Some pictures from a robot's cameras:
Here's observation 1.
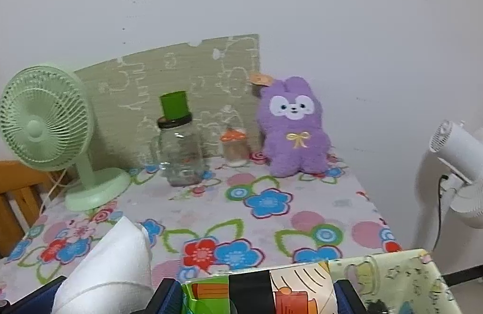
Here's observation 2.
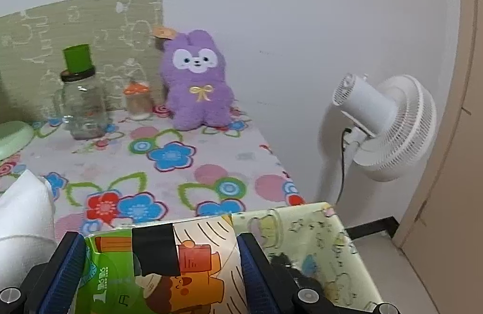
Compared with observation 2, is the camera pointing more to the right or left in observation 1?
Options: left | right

left

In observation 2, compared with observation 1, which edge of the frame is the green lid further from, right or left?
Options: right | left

right

